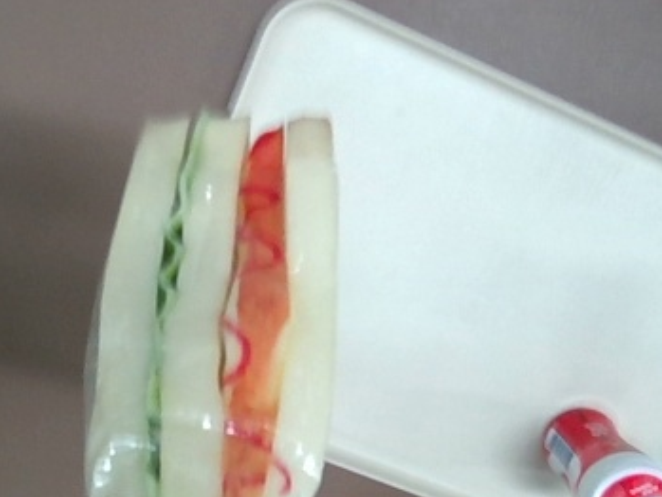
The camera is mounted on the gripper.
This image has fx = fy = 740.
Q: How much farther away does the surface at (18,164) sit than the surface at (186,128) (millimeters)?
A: 284 millimeters
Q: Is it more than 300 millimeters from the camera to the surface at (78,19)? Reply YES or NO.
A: YES
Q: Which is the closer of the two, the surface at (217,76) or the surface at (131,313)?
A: the surface at (131,313)
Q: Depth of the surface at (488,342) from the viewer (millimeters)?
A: 483 millimeters
